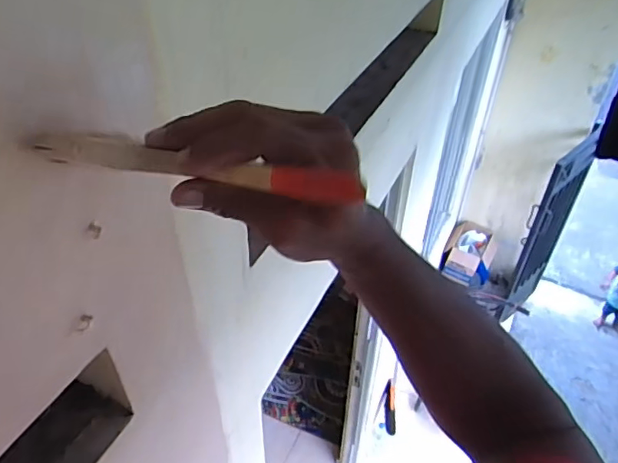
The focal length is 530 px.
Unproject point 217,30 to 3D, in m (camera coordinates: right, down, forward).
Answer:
(-0.082, -0.181, 0.478)

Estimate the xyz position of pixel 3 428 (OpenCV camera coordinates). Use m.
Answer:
(-0.222, 0.143, 0.385)

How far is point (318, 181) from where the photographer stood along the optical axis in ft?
0.94

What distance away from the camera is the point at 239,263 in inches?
26.09

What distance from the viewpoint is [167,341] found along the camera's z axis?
1.846 feet

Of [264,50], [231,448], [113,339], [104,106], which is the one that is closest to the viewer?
[104,106]

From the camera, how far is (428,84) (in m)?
1.41

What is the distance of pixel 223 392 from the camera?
752mm

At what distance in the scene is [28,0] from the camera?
302 millimetres

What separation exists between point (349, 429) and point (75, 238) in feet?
8.66

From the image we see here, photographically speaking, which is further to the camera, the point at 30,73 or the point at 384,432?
the point at 384,432

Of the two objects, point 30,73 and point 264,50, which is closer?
point 30,73

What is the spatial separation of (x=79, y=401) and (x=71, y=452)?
0.175ft

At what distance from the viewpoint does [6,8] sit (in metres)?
0.29

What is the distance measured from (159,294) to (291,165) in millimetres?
298

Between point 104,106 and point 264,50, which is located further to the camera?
point 264,50

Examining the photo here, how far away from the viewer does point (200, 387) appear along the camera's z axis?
68.0 centimetres

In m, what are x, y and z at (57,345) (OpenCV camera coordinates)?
(-0.195, 0.088, 0.412)

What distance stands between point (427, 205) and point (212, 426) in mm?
1486

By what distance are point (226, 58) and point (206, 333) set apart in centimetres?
32.5

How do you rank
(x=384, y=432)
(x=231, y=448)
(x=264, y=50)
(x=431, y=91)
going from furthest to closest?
(x=384, y=432) → (x=431, y=91) → (x=231, y=448) → (x=264, y=50)

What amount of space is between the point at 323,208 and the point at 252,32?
0.31 metres

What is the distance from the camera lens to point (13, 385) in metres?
0.38
